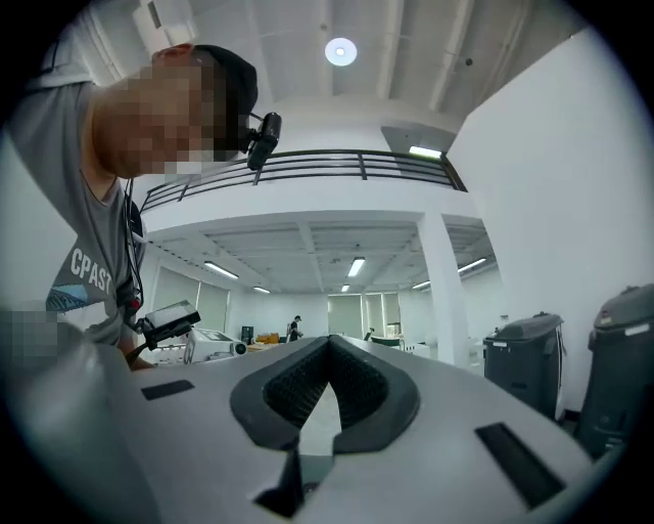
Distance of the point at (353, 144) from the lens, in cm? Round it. 236 centimetres
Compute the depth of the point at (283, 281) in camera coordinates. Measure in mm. 5055 millimetres
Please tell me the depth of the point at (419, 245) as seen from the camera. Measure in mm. 2404 millimetres
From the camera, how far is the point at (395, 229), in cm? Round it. 231 centimetres
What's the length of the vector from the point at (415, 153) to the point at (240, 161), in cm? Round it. 459 centimetres
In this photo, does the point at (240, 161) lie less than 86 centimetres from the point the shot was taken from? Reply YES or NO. NO
